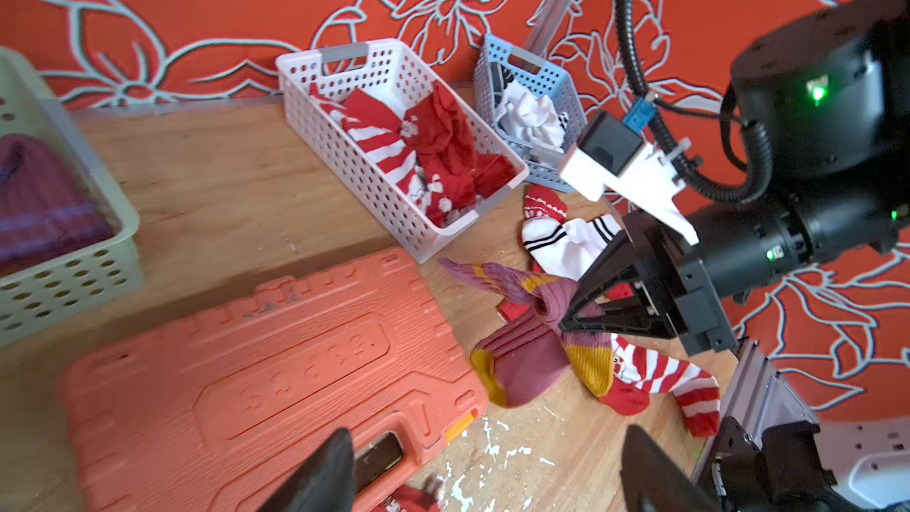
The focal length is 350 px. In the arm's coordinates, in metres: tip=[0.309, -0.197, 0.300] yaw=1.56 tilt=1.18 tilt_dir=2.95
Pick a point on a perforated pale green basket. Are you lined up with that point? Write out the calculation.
Perforated pale green basket: at (73, 291)
Spot straight below the gripper: (361, 508)
Error right in the image ≈ -0.238 m
Error up in the image ≈ 0.122 m
Image right, in the arm's axes = (cos(yaw), sin(yaw)) = (cos(1.56), sin(1.56)) = (0.011, 1.000)
Image up, in the arm's axes = (-sin(yaw), cos(yaw)) = (-1.000, 0.011)
Move = error right × image right + error up × image up = -0.238 × (0.011, 1.000) + 0.122 × (-1.000, 0.011) = (-0.125, -0.237) m
New position = tip + move = (0.309, -0.197) + (-0.125, -0.237) = (0.184, -0.434) m
Distance to move = √((-0.125)² + (-0.237)²) = 0.268 m
Lined up (within 0.02 m)? 0.268 ≥ 0.02, so no
